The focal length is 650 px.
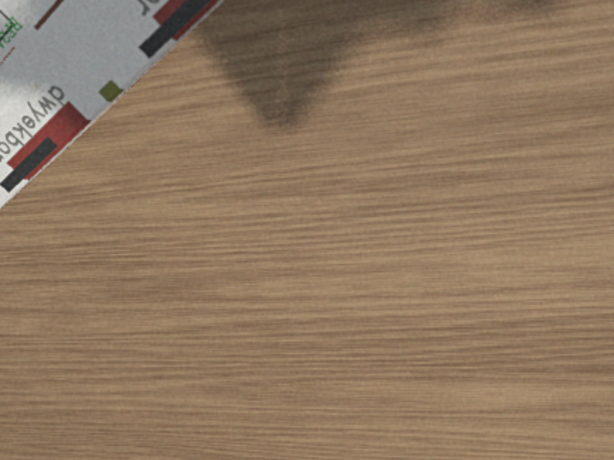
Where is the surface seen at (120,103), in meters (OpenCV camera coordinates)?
(-0.053, -0.036, 0.187)

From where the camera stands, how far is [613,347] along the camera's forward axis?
198 mm

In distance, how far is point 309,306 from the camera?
216mm

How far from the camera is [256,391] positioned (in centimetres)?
24.6

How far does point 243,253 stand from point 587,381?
11.9 cm

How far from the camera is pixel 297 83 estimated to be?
0.17m

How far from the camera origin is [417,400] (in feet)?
0.76

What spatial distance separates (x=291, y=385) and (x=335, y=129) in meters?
0.11

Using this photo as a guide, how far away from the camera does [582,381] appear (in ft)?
0.68

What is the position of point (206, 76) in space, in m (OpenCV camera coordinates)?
(-0.027, -0.041, 0.176)

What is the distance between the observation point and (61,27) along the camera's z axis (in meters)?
0.12

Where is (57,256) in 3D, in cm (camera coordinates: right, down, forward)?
(-8.7, 0.9, 22.7)

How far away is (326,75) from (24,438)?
0.765ft

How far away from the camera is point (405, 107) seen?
0.553 feet

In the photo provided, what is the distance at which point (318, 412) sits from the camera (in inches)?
9.66
